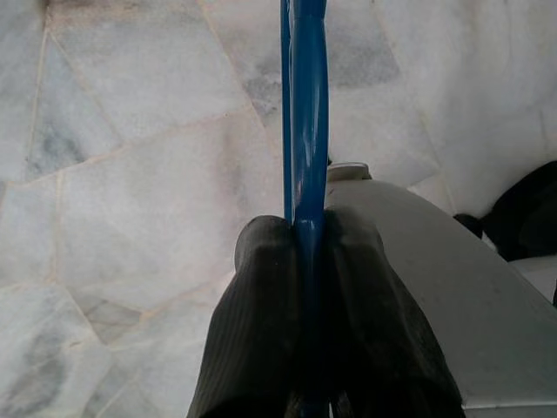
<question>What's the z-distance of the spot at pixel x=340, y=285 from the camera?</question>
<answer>Around 0.065 m</answer>
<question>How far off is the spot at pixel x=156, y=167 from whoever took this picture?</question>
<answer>Around 0.611 m</answer>
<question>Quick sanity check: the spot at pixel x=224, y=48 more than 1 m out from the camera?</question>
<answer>No</answer>
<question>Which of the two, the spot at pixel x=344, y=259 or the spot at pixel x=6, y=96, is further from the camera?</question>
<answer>The spot at pixel x=6, y=96</answer>
